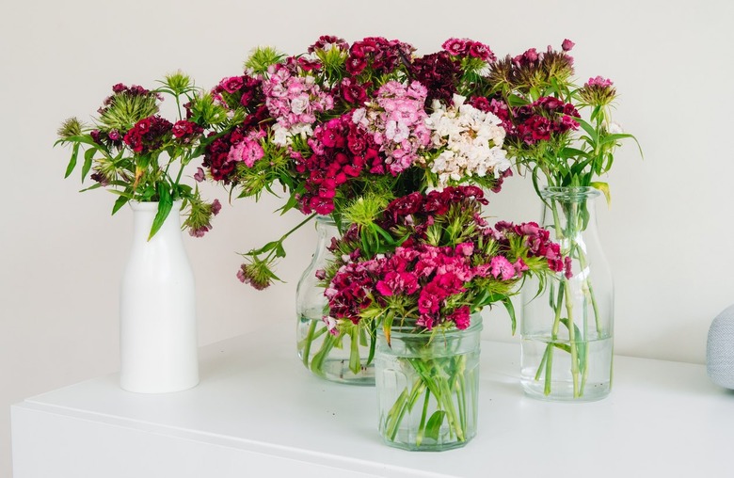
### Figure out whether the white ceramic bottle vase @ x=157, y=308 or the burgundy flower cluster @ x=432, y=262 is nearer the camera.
The burgundy flower cluster

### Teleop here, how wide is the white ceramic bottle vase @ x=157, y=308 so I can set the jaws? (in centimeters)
7.7 centimeters

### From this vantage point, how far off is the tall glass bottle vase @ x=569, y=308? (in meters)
1.216 meters

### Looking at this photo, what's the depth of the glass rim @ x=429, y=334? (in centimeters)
106.8 centimeters

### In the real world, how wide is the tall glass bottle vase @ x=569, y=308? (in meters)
0.089 meters

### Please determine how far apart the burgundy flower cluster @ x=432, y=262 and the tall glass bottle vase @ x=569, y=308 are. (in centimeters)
24.8 centimeters

